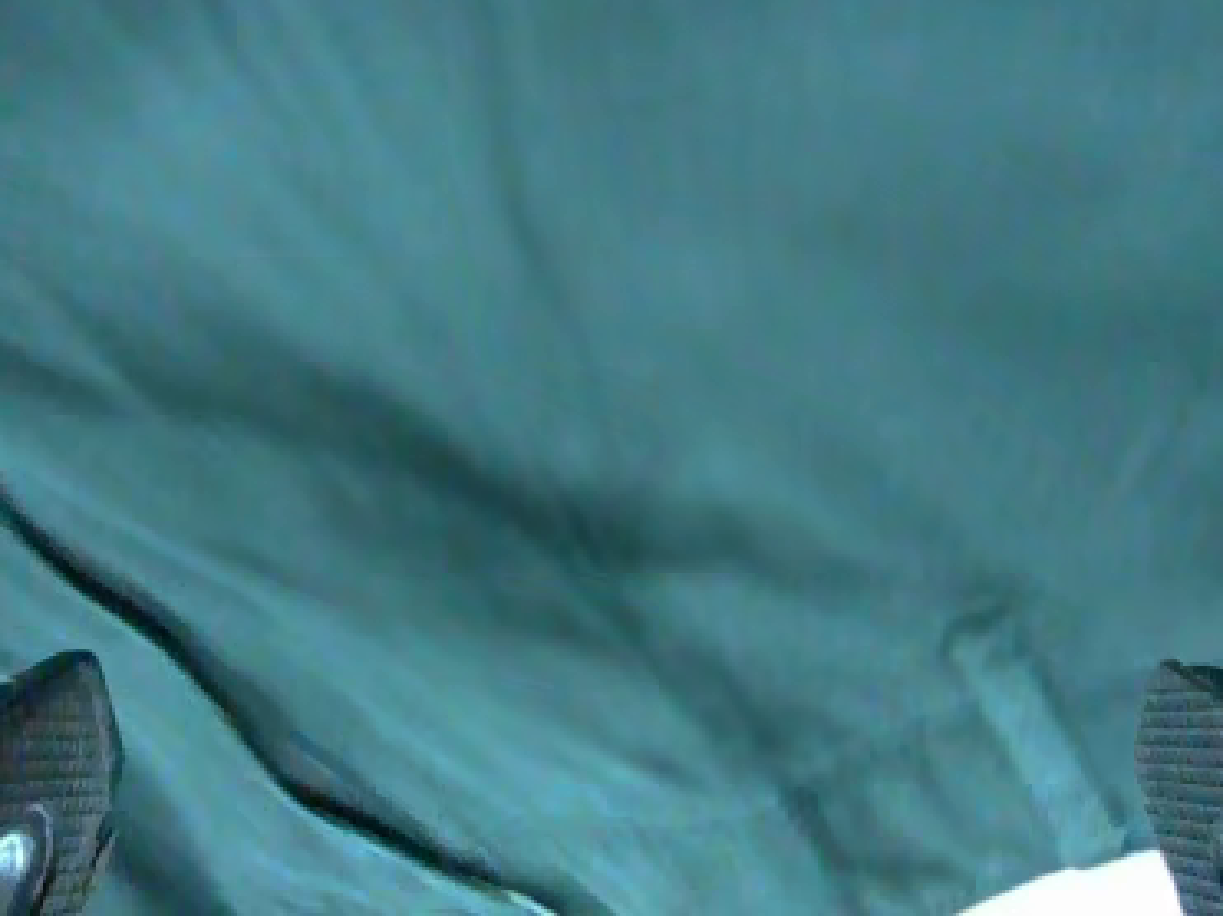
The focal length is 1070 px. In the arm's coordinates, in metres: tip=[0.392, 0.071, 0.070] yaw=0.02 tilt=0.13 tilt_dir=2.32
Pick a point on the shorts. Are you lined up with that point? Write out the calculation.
Shorts: pixel (591, 225)
Spot straight below the gripper: (695, 379)
Offset right in the image ≈ -0.017 m
Offset up in the image ≈ 0.024 m
Image right, in the arm's axes = (cos(yaw), sin(yaw)) = (cos(0.02), sin(0.02)) = (1.000, 0.020)
Image up, in the arm's axes = (-sin(yaw), cos(yaw)) = (-0.020, 1.000)
Move = offset right × image right + offset up × image up = -0.017 × (1.000, 0.020) + 0.024 × (-0.020, 1.000) = (-0.017, 0.024) m
Target = tip + move = (0.392, 0.071) + (-0.017, 0.024) = (0.375, 0.095) m
Distance to move = √((-0.017)² + 0.024²) = 0.029 m
Lined up (within 0.02 m)? 0.029 ≥ 0.02, so no
